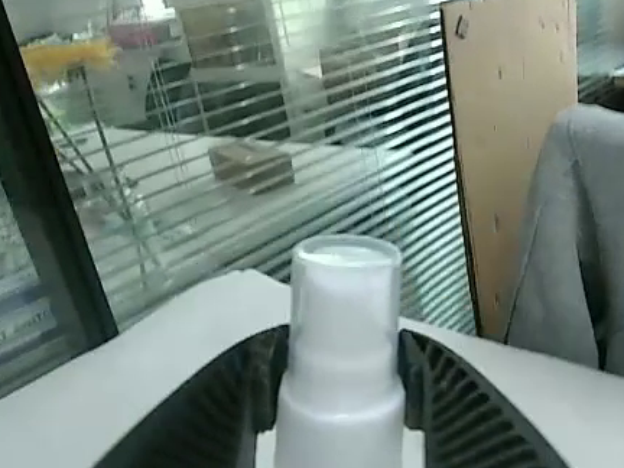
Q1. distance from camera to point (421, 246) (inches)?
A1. 42.1in

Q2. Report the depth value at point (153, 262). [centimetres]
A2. 78.4cm

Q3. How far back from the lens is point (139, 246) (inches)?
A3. 30.2in

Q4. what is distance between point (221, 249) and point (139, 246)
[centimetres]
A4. 11.0cm

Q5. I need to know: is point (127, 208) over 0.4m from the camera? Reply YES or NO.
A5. YES

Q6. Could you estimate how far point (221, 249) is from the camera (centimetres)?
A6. 84.0cm

